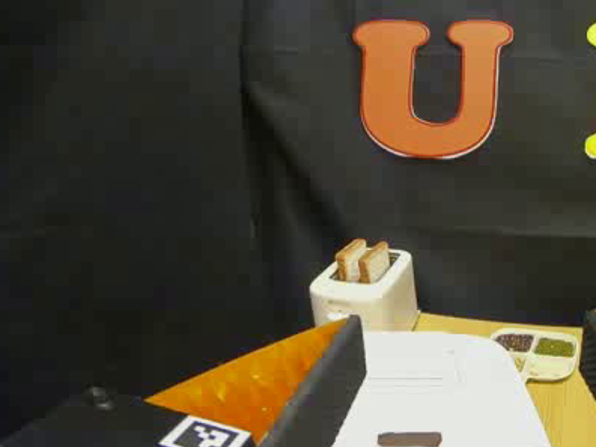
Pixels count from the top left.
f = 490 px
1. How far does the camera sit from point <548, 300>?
approximately 857 mm
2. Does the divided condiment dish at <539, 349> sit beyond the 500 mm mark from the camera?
yes
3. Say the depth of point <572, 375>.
approximately 629 mm
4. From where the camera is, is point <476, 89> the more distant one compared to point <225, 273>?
no
